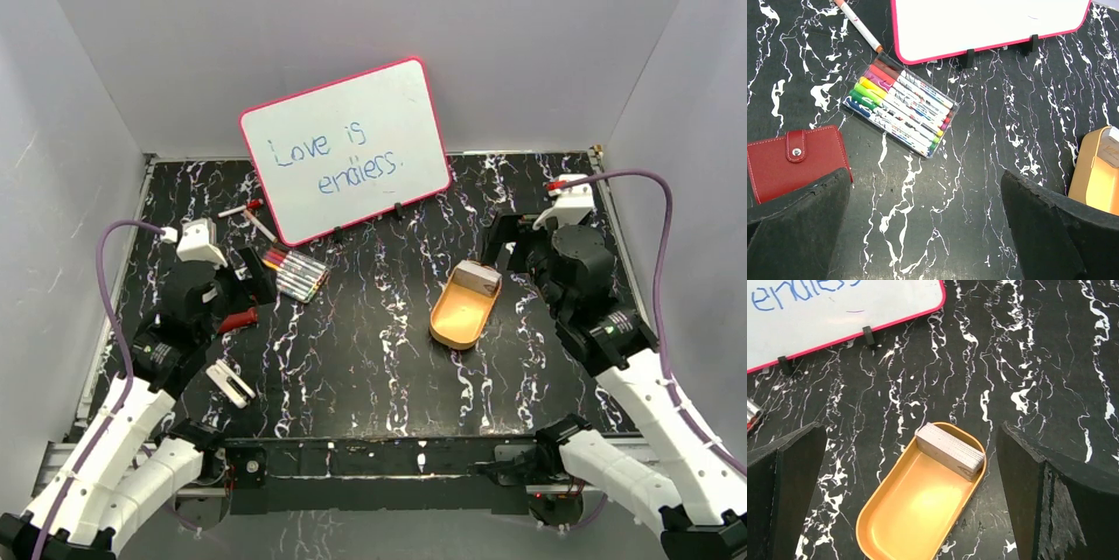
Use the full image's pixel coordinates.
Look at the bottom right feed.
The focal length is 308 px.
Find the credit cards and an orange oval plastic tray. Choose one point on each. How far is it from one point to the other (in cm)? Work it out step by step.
Credit cards: at (951, 448), depth ≈ 38.1 cm
Orange oval plastic tray: at (914, 510), depth ≈ 40.5 cm
Offset across the image ≈ 9.9 cm
Depth offset = 40.5 - 38.1 = 2.4 cm
Total distance = √(offset across the image² + depth offset²) = √(9.9² + 2.4²) = 10.2 cm
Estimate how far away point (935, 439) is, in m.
0.388
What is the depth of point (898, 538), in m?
0.392
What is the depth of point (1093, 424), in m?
0.434
